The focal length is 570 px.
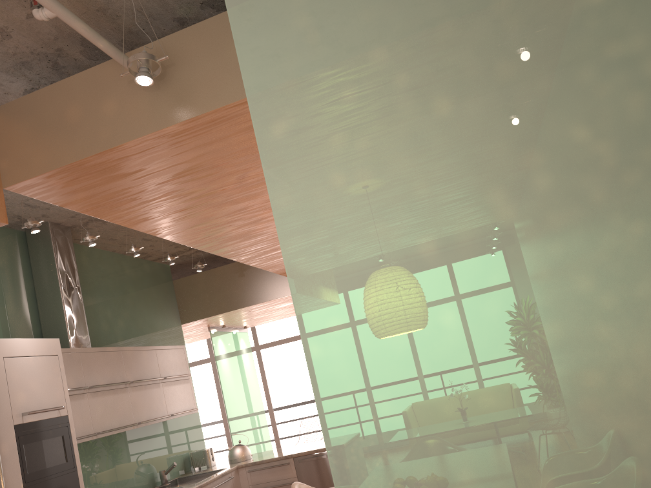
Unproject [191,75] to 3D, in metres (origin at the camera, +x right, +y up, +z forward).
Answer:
(-0.57, 0.71, 2.51)

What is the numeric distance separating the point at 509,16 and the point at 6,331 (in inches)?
177

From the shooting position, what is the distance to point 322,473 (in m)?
5.57

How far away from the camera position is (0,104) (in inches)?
123

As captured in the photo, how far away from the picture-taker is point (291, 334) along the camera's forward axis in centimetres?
1124

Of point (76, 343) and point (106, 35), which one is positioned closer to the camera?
point (106, 35)

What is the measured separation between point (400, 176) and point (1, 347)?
326 cm

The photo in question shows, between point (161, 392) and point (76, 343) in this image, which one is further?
point (161, 392)

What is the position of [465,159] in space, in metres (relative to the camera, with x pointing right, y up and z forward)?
(0.26, 0.16, 1.08)

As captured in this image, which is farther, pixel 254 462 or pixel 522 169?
pixel 254 462

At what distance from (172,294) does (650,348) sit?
661cm

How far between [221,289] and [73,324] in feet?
7.83

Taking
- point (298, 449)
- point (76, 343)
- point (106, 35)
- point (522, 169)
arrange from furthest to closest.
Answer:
point (298, 449) > point (76, 343) > point (106, 35) > point (522, 169)

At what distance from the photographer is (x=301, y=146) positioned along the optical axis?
1.17 meters

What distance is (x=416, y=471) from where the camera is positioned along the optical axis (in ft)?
3.30

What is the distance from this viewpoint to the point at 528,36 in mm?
1081

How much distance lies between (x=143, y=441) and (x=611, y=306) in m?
5.51

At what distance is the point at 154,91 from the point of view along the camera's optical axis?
8.35ft

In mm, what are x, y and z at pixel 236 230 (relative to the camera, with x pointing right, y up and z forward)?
(-656, 100, 4233)

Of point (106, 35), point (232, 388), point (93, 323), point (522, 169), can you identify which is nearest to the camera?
point (522, 169)

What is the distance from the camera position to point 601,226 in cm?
99

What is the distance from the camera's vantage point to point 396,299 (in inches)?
42.0

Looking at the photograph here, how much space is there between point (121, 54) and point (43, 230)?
2873 mm
